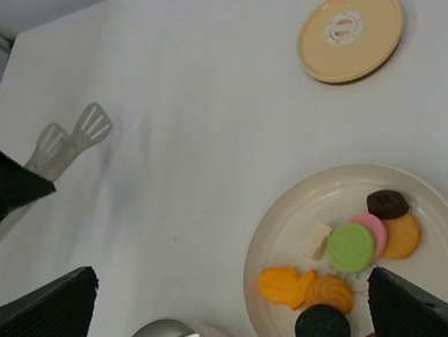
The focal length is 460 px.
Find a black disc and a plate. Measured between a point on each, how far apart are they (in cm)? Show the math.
Black disc: pixel (322, 328), depth ≈ 38.4 cm
Plate: pixel (349, 35), depth ≈ 48.9 cm
Difference across the image ≈ 29.3 cm
Depth difference = 48.9 - 38.4 = 10.5 cm
Straight-line distance = sqrt(difference across the image^2 + depth difference^2) = sqrt(29.3^2 + 10.5^2) = 31.1 cm
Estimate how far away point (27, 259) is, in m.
0.65
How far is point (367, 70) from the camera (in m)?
0.46
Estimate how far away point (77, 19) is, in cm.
82.6
